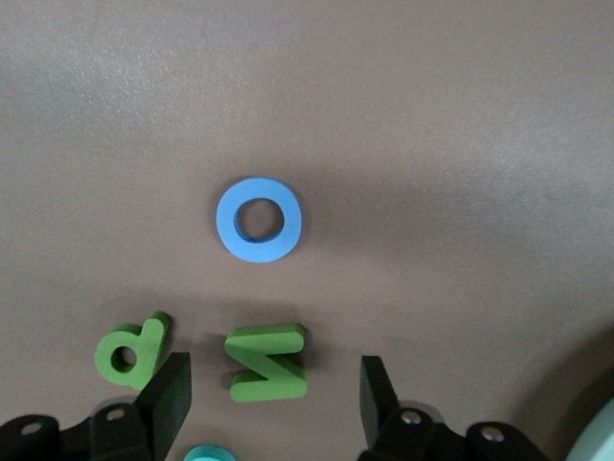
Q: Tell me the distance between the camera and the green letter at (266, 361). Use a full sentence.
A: Seen from the camera, the green letter at (266, 361) lies at a depth of 6.7 in.
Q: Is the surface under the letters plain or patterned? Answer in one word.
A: Plain
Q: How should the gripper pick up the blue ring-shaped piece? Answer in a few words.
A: Gently grasp its outer edges
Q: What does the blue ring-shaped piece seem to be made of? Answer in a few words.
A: Foam or plastic
